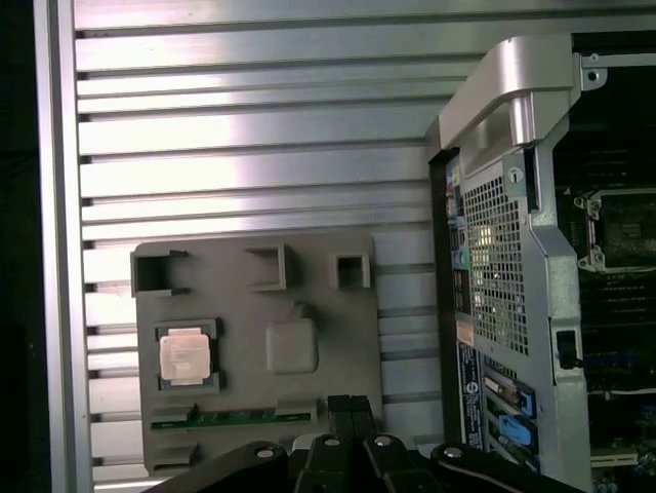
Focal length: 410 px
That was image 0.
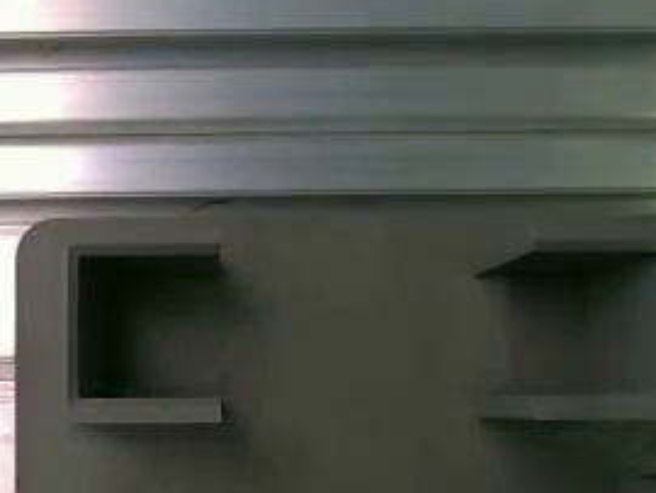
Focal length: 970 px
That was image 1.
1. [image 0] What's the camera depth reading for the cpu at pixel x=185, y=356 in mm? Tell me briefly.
I'd say 352mm.
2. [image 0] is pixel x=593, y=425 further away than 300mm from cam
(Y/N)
Y
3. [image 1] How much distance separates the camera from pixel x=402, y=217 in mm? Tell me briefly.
It's roughly 239mm from the lens.
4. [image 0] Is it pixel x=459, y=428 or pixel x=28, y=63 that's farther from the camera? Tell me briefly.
It would be pixel x=28, y=63.
